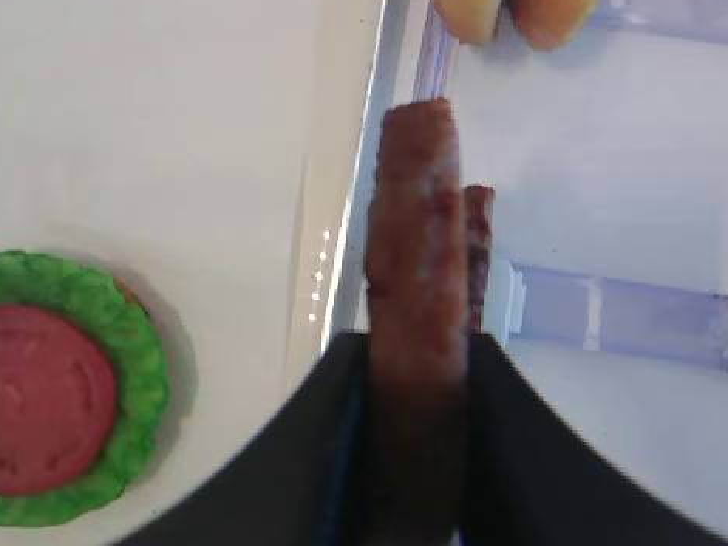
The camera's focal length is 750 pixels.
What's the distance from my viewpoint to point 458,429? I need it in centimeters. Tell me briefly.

Looking through the camera, point 458,429 is about 10.2 cm away.

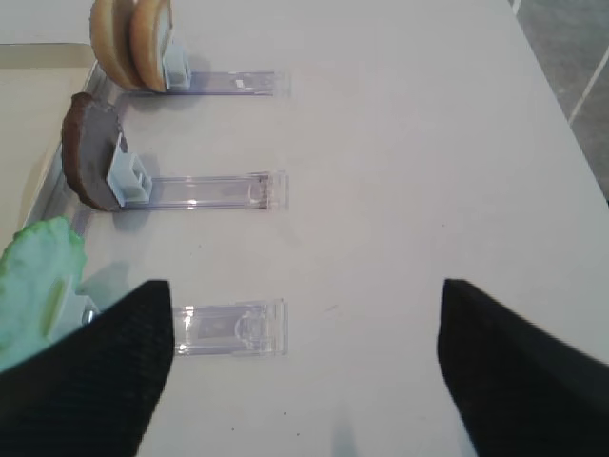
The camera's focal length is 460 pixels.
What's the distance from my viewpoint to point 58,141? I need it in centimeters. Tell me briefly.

Looking through the camera, point 58,141 is about 43.8 cm away.

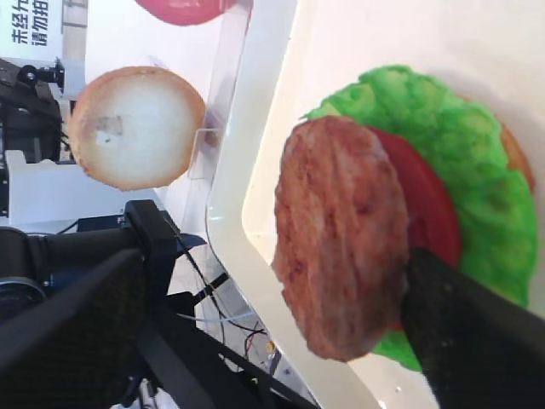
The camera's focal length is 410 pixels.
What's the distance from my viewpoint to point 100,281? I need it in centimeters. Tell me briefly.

Looking through the camera, point 100,281 is about 9.7 cm away.

